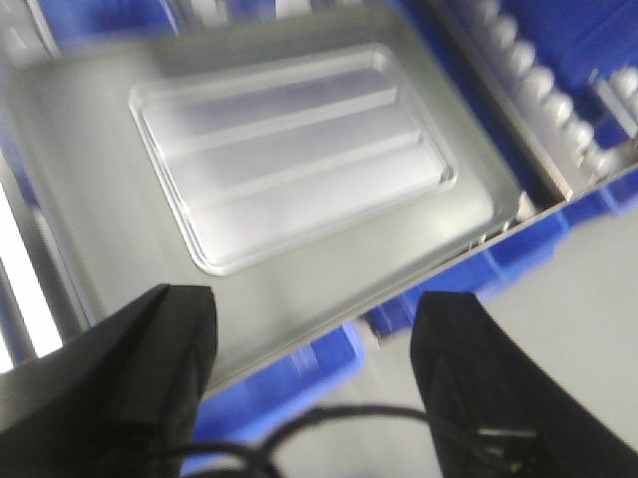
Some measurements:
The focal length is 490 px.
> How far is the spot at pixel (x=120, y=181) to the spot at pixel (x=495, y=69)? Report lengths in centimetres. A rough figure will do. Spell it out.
thirty-six centimetres
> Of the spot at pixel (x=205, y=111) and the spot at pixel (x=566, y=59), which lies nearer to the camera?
the spot at pixel (x=205, y=111)
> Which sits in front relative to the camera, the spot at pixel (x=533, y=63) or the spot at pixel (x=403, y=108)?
the spot at pixel (x=403, y=108)
